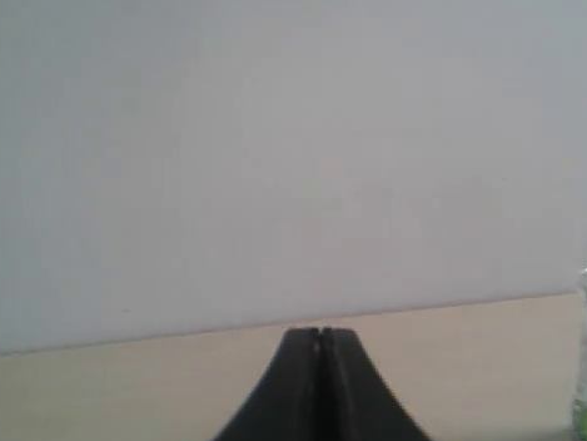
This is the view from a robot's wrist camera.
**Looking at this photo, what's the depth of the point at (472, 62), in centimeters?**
The camera is 67.9 centimeters from the point at (472, 62).

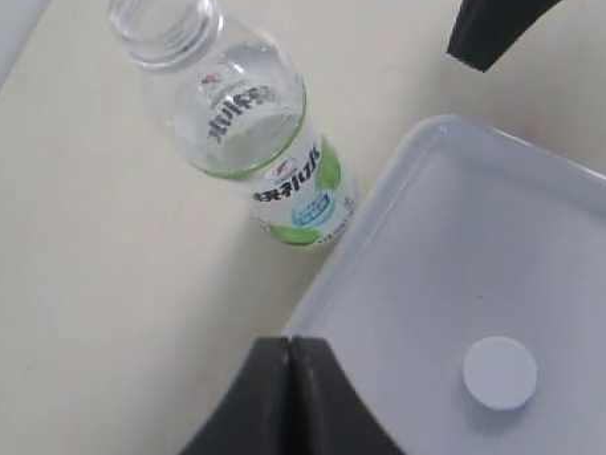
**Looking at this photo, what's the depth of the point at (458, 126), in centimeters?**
The camera is 41.7 centimeters from the point at (458, 126).

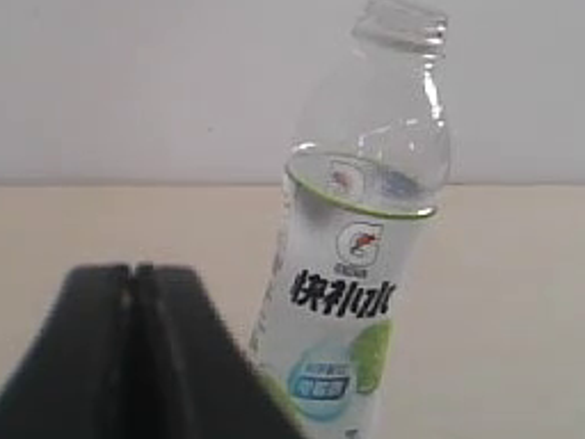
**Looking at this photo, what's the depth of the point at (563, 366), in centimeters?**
The camera is 73.5 centimeters from the point at (563, 366).

